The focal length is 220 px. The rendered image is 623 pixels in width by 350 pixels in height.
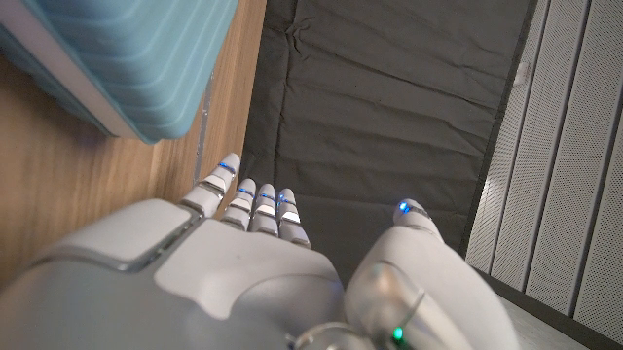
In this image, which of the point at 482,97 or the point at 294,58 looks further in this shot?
the point at 482,97

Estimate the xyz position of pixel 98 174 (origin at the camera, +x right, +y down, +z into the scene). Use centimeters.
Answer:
(-10.9, -0.3, 11.3)

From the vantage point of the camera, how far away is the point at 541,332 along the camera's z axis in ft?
3.130

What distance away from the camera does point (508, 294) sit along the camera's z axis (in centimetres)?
121.7

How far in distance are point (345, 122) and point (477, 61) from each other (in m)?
0.498

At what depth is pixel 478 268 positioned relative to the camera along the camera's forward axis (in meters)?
1.418

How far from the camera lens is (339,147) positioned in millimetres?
644

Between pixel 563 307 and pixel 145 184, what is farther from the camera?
pixel 563 307

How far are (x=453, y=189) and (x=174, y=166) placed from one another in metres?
0.846

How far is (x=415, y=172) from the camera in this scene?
71.6cm

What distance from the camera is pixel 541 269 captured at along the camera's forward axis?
1105 mm

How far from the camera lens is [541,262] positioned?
43.67 inches

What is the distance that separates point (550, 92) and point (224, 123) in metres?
1.729

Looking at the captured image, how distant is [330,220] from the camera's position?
65.9cm

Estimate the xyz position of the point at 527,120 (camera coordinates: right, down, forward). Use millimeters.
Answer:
(1299, -329, 1275)

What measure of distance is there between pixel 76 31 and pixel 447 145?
86.2cm

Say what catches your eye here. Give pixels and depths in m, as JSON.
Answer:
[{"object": "ribbed teal soap box", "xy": [128, 58], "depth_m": 0.064}]

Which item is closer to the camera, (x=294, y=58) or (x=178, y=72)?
(x=178, y=72)
